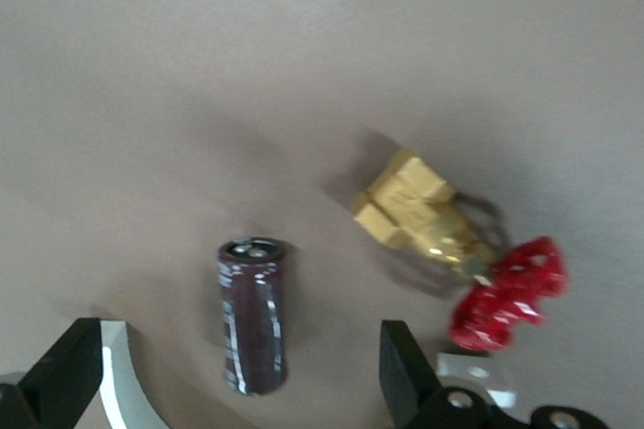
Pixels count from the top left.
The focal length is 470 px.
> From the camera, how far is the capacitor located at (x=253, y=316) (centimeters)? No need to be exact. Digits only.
20
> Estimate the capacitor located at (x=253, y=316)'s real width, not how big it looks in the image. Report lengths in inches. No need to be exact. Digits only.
1
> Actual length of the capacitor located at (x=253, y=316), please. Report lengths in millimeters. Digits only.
66
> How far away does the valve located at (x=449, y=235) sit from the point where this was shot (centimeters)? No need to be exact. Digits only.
18
